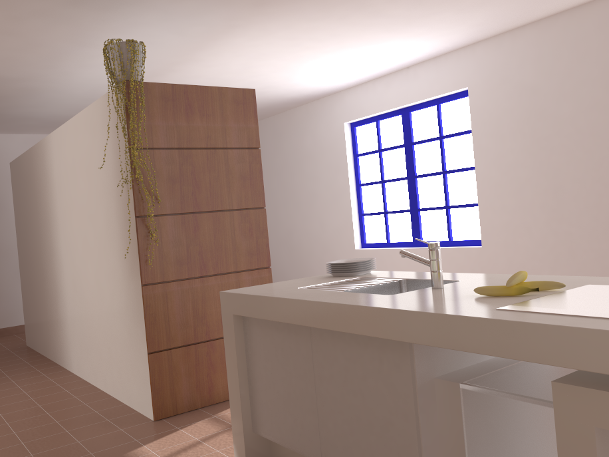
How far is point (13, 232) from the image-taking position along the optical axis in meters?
7.33

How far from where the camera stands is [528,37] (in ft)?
15.6

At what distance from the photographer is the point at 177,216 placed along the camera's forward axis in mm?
3574

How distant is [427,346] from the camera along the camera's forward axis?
6.25 ft

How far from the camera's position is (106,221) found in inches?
153

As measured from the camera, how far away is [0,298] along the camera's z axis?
23.7ft

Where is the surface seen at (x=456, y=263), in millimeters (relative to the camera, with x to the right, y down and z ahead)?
(1420, 323, 5539)

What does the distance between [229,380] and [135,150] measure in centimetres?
145

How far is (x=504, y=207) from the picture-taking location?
5072mm

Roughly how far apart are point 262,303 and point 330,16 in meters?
2.47

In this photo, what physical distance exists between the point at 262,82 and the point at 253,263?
2.63 m

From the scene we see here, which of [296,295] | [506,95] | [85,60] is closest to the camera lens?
[296,295]

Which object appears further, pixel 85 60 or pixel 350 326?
pixel 85 60

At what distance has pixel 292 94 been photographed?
21.5 ft

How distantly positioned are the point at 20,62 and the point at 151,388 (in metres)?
2.78

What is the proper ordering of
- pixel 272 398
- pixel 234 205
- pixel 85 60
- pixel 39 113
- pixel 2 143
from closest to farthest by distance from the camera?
pixel 272 398 → pixel 234 205 → pixel 85 60 → pixel 39 113 → pixel 2 143

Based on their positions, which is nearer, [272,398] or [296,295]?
[296,295]

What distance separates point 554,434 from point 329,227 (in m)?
5.47

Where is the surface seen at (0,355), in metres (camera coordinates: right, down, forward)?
(-3.07, 1.29, 5.94)

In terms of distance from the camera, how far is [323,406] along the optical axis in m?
2.25

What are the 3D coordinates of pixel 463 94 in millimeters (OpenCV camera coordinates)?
(1457, -1235, 5432)

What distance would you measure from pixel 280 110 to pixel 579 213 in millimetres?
4034

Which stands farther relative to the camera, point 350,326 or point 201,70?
point 201,70
